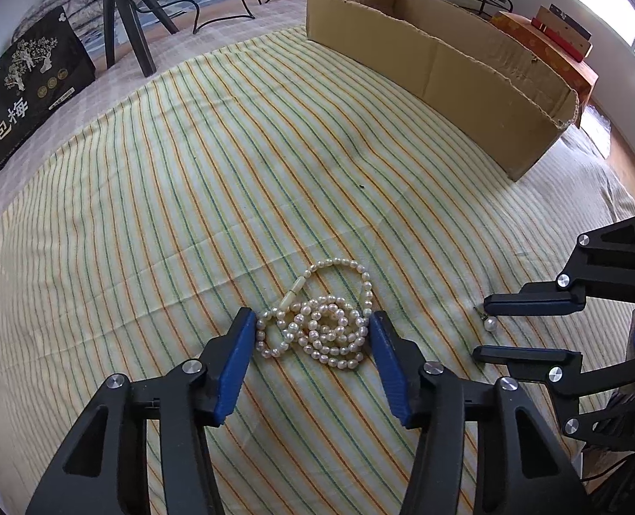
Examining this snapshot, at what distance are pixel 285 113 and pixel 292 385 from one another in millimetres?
166

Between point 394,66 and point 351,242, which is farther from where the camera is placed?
point 394,66

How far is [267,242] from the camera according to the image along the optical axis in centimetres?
13.1

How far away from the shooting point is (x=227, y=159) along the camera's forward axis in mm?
149

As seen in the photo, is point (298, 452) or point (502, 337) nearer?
point (298, 452)

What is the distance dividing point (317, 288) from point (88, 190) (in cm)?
17.9

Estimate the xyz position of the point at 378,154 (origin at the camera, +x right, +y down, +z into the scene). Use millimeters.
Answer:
(39, -64, 158)

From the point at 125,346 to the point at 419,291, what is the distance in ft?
0.50

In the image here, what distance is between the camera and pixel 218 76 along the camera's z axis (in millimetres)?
184

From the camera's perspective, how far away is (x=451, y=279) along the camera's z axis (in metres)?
0.13

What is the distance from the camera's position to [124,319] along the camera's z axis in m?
0.11

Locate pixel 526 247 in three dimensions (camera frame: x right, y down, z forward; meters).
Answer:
(0.139, -0.005, 0.138)

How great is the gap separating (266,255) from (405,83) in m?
0.18

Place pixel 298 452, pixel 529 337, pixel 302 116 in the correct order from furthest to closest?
pixel 302 116 > pixel 529 337 > pixel 298 452

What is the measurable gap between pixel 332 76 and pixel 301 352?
204 millimetres

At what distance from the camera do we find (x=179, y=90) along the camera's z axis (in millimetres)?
178

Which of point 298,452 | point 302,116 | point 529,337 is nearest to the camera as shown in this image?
point 298,452

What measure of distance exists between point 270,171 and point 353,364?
11.2 centimetres

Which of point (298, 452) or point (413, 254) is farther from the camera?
point (413, 254)

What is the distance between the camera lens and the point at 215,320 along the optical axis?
11.6 centimetres

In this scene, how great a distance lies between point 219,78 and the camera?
183mm

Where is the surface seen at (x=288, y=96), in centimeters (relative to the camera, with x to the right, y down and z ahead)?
(-2.1, -12.0, 17.4)

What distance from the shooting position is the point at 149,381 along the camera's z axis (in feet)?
0.23
